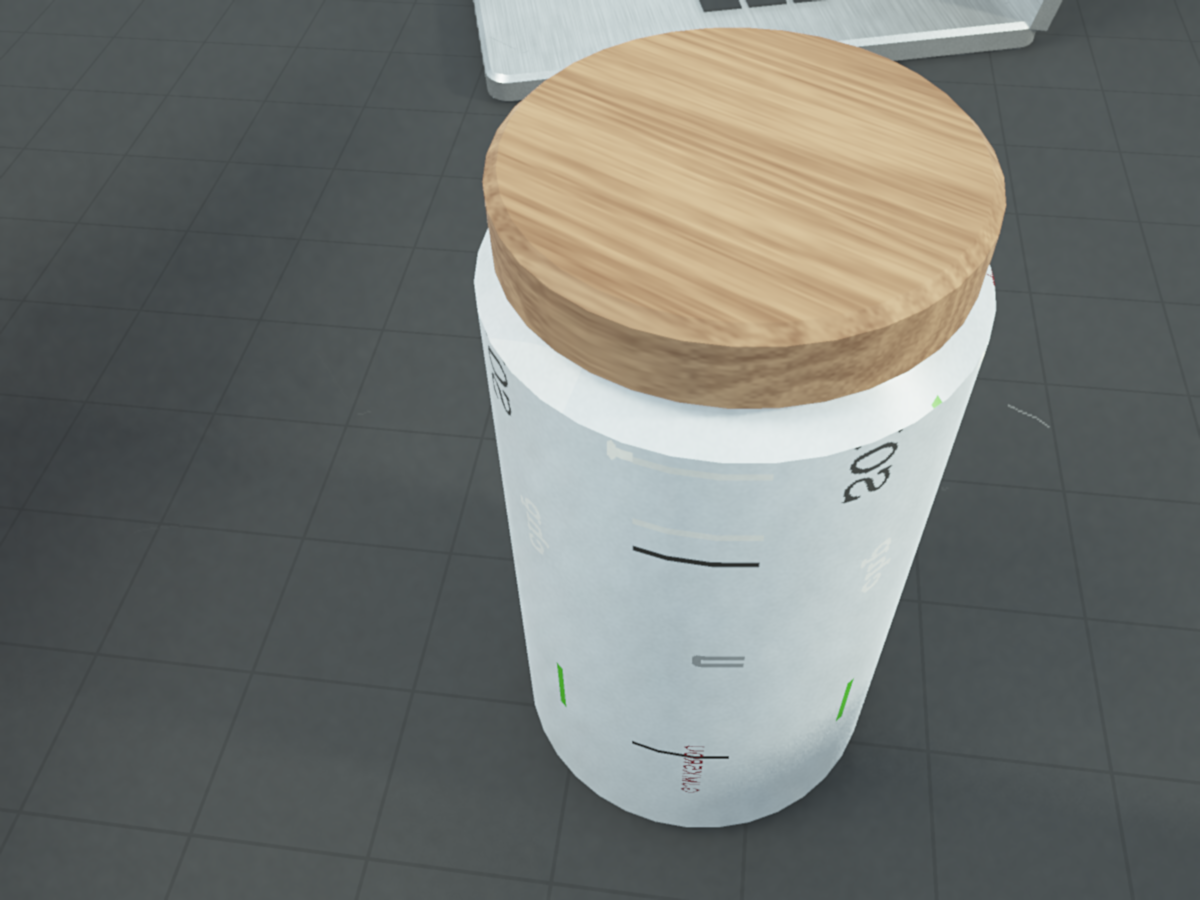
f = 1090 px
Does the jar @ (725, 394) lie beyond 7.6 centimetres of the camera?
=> Yes.
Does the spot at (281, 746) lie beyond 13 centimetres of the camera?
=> Yes.
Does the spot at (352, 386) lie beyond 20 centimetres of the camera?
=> Yes.
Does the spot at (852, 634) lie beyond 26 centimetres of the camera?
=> No.
